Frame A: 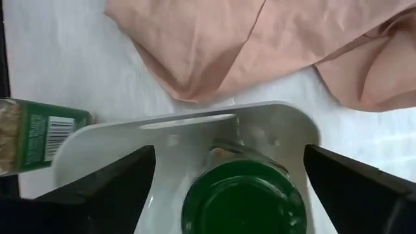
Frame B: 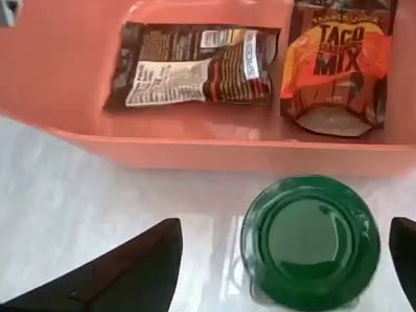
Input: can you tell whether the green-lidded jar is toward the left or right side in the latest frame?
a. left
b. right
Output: b.
